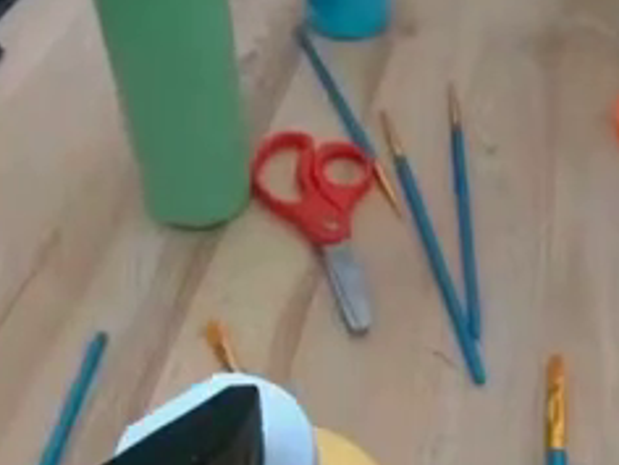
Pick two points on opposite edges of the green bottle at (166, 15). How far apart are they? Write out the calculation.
Physical size: about 4.7 cm
Endpoints: (100, 24), (228, 7)
Size in the image = sqrt((228 - 100)^2 + (24 - 7)^2) = 129 px
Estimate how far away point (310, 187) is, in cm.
38.6
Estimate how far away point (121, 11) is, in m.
0.299
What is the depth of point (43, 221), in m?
0.379
